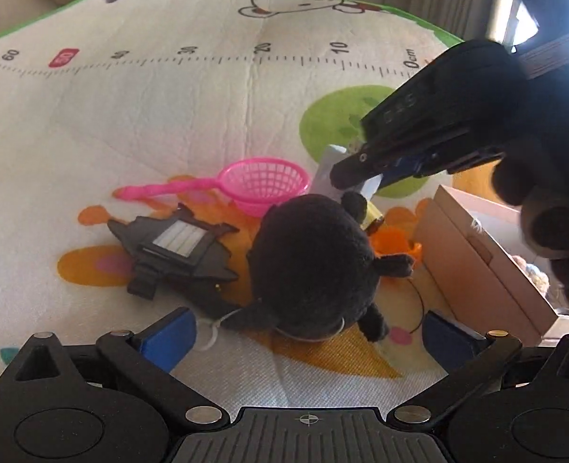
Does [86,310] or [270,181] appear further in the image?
[270,181]

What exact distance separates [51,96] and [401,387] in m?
0.479

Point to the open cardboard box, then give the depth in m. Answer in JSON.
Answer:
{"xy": [486, 263], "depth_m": 0.234}

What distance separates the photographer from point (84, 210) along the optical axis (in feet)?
0.787

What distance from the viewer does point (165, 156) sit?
0.347 metres

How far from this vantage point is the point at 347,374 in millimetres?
181

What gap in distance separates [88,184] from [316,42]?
33.4 cm

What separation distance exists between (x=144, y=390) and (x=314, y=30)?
1.638 ft

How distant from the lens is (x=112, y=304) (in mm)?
176

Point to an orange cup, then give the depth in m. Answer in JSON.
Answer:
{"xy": [394, 243], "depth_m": 0.278}

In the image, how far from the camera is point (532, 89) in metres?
0.106

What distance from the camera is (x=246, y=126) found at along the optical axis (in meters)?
0.369

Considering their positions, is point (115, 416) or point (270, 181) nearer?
point (115, 416)

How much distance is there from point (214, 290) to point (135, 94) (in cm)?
28.9

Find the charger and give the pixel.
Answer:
(327, 172)

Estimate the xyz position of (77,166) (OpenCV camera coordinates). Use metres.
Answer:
(-0.197, -0.060, 0.291)

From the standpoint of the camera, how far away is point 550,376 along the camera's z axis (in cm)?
6.1

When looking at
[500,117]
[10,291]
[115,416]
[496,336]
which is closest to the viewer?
[115,416]

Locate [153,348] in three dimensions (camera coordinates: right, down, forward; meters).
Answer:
(-0.041, 0.036, 0.101)

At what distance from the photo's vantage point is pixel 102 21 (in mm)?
472

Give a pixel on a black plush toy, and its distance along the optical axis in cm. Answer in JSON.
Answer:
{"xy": [314, 263], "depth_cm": 17.4}
